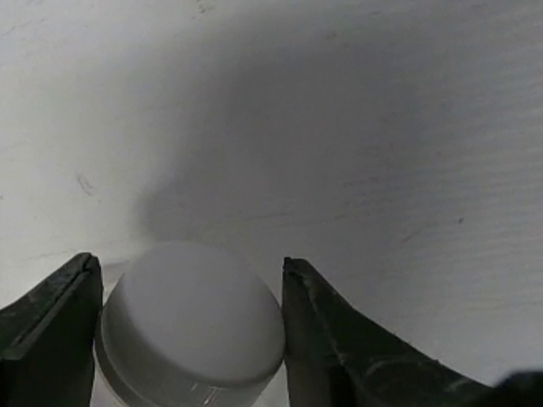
Is the distance from the camera to the table at (x=433, y=52) smaller than the distance from the camera to the spot at (x=463, y=336)? Answer in JSON.
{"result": true}
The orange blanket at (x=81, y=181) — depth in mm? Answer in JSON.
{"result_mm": null}
How long would a straight line from the spot at (x=128, y=84) to the spot at (x=43, y=313) be in mm? Answer in JSON.
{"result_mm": 67}
